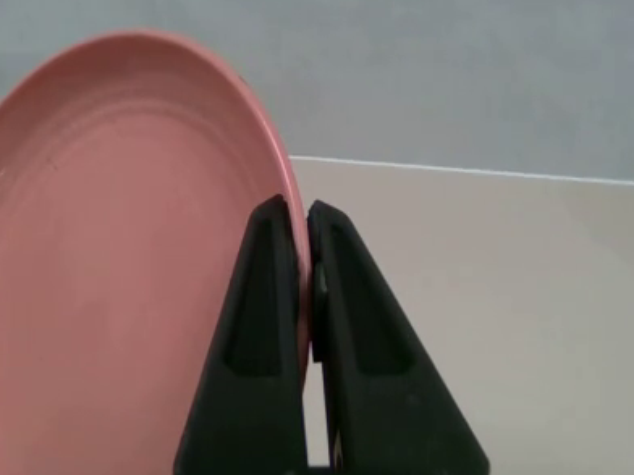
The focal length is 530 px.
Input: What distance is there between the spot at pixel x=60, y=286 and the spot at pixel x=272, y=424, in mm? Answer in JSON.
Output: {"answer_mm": 123}
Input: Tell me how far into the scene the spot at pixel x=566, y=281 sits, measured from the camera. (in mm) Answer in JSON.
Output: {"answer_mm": 502}
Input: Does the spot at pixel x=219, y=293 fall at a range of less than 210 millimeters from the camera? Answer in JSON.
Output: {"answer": true}
